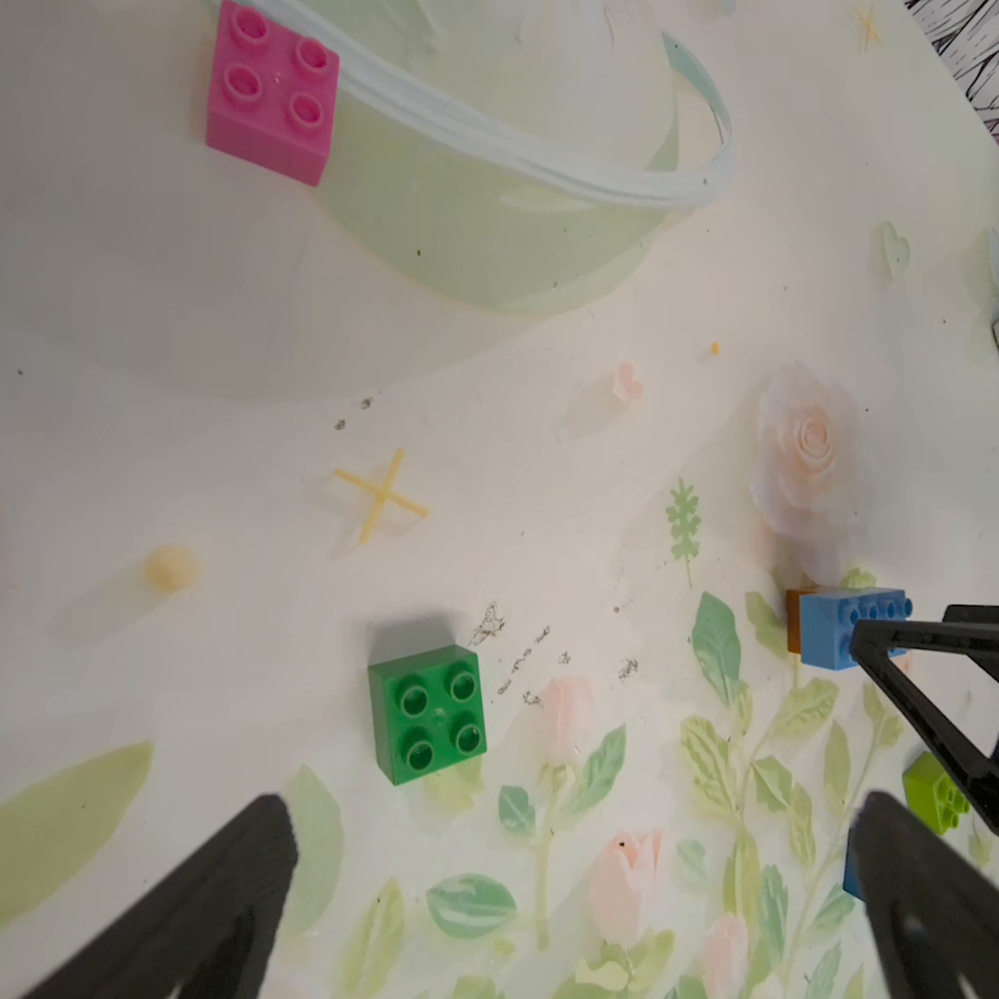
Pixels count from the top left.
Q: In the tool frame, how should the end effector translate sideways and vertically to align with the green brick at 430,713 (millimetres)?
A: It's 47 millimetres to the left and 52 millimetres down.
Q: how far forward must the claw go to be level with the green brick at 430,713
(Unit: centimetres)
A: Estimated 7.4 centimetres.
